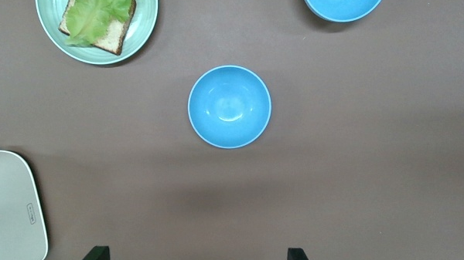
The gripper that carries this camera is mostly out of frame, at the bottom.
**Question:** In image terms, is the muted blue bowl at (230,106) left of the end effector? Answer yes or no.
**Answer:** no

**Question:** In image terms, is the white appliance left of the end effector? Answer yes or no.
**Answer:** yes

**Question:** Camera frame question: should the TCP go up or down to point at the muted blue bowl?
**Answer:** up

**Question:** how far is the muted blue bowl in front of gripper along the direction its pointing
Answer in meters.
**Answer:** 0.370 metres

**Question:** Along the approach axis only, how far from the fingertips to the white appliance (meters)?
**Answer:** 0.283 metres

